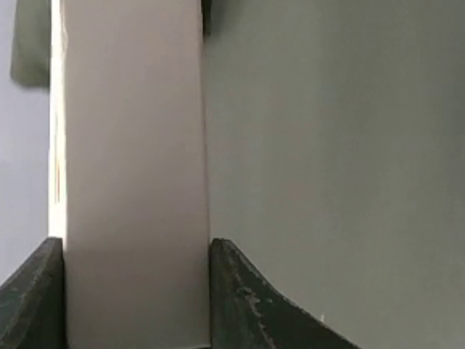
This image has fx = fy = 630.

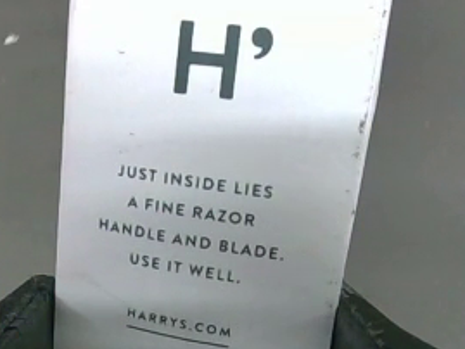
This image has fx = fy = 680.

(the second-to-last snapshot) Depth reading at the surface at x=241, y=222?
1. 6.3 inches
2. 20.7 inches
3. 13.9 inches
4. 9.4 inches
3

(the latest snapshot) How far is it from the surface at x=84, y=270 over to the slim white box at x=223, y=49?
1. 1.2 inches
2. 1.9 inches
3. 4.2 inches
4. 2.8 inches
2

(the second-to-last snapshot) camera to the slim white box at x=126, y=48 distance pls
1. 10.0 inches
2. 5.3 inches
2

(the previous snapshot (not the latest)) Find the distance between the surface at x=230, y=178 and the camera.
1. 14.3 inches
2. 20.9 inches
1

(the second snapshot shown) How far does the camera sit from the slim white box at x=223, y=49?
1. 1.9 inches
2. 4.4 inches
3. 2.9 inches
2

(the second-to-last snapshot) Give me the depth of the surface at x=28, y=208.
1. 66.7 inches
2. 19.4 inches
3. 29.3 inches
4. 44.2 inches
3

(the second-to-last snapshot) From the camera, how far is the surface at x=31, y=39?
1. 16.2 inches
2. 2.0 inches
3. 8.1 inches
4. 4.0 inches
1

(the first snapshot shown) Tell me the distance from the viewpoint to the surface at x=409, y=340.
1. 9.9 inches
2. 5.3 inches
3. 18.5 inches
1

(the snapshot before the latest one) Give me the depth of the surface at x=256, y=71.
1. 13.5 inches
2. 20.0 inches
1

